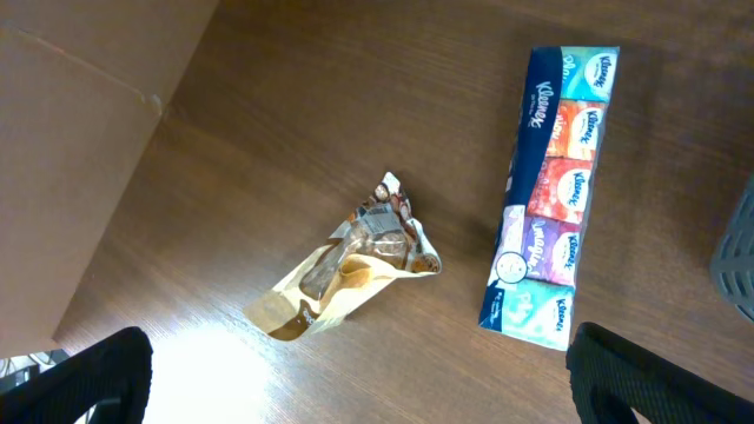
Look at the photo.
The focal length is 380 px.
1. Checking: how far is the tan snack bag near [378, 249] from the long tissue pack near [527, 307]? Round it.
~14 centimetres
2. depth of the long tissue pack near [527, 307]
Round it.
~32 centimetres
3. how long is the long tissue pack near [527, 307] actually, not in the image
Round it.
~26 centimetres
